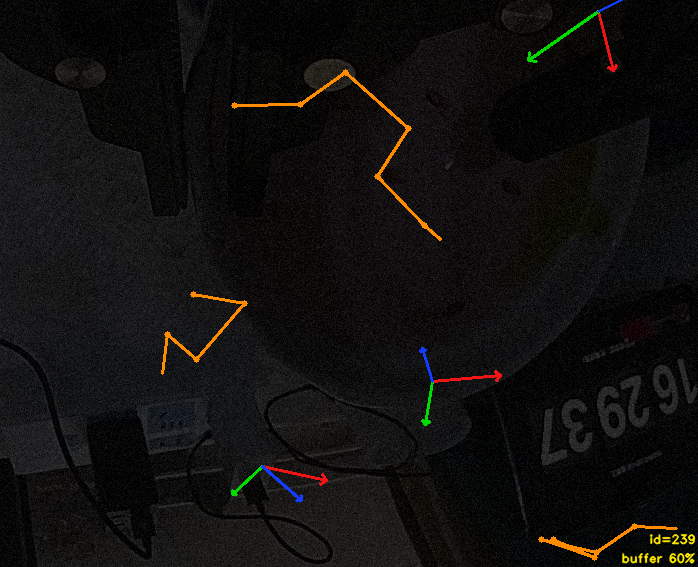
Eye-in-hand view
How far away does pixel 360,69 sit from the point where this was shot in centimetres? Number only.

8.3

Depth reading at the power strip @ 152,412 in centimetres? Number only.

40.6

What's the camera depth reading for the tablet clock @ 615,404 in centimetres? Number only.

53.0

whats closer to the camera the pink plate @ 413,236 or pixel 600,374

pink plate @ 413,236

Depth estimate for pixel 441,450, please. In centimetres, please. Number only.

53.9

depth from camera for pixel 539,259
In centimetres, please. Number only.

16.5

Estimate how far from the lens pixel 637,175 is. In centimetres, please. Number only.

15.7

